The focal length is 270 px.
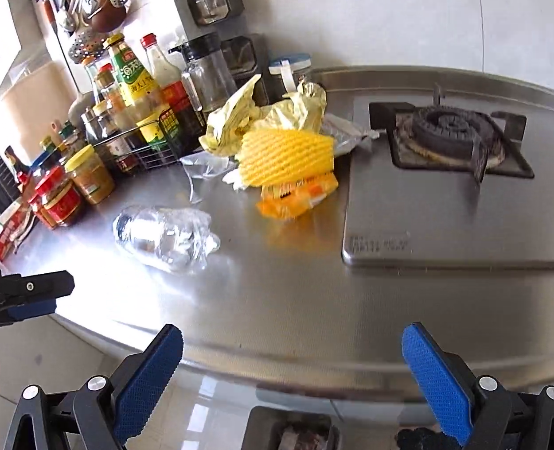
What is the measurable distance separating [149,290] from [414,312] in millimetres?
249

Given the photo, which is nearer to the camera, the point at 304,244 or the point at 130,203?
the point at 304,244

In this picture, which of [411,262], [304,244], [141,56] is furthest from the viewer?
[141,56]

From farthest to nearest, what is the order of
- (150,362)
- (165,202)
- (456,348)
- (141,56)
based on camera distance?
(141,56)
(165,202)
(456,348)
(150,362)

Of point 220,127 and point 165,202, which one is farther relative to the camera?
point 165,202

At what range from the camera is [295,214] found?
263mm

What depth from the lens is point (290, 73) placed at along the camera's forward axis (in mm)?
440

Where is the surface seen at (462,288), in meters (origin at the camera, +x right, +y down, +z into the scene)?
(0.144, 0.046, 0.172)

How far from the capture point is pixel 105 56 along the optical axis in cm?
45.6

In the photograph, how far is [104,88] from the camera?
0.377m

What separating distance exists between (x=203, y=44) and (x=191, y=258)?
0.343 m

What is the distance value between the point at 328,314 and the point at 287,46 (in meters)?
0.575

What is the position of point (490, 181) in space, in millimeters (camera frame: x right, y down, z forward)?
(234, -55, 231)

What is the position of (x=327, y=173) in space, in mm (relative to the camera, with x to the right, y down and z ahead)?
(46, -47, 243)

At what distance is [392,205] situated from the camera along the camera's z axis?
0.241 meters

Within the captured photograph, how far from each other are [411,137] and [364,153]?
7.6 centimetres

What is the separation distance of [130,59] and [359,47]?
0.451 meters

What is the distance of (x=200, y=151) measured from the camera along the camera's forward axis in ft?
1.497

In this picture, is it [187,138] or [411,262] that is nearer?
[411,262]

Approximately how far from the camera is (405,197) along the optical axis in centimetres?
24.4

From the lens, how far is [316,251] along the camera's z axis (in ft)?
0.781

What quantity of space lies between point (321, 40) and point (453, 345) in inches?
23.67

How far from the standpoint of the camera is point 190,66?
372mm
